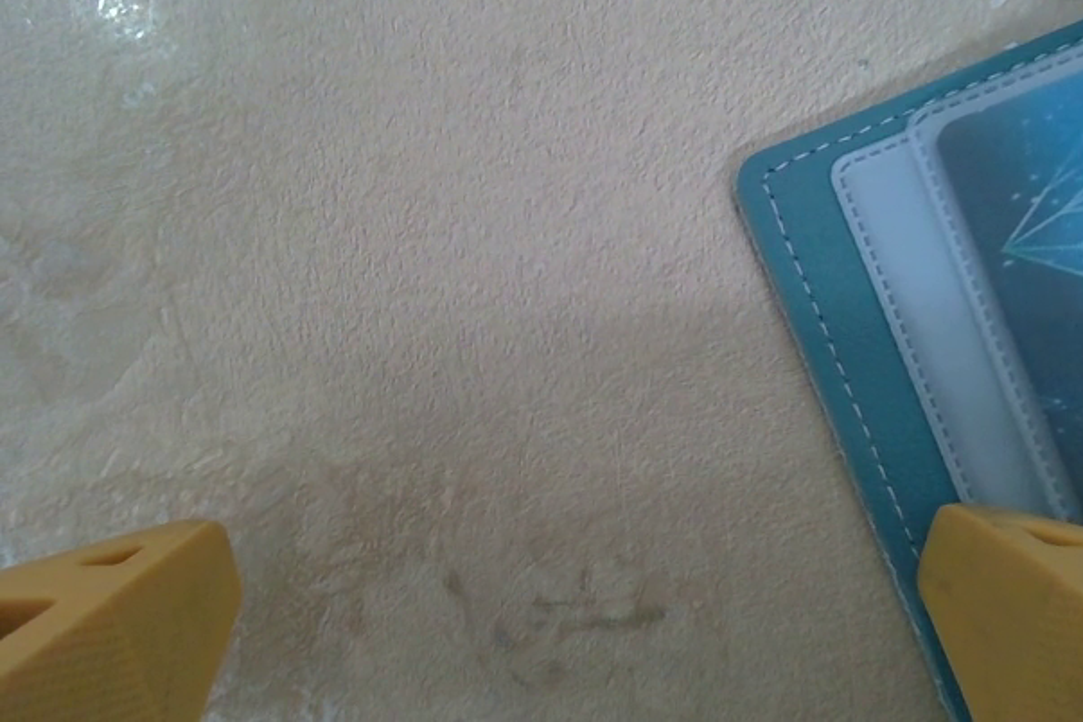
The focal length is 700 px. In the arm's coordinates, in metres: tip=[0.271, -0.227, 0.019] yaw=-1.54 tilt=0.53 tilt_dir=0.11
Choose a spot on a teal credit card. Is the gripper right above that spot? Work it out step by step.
Teal credit card: pixel (1060, 220)
Spot straight below the gripper: (575, 531)
Offset right in the picture ≈ 0.063 m
Offset up in the picture ≈ 0.042 m
Picture right, in the arm's axes = (cos(yaw), sin(yaw)) = (cos(-1.54), sin(-1.54)) = (0.031, -1.000)
Picture up, in the arm's axes = (-sin(yaw), cos(yaw)) = (1.000, 0.031)
Move = offset right * picture right + offset up * picture up = 0.063 * (0.031, -1.000) + 0.042 * (1.000, 0.031) = (0.044, -0.062) m
Target = tip + move = (0.271, -0.227) + (0.044, -0.062) = (0.315, -0.289) m
Distance to move = sqrt(0.044^2 + (-0.062)^2) = 0.076 m
Lined up (within 0.02 m)? 0.076 >= 0.02, so no
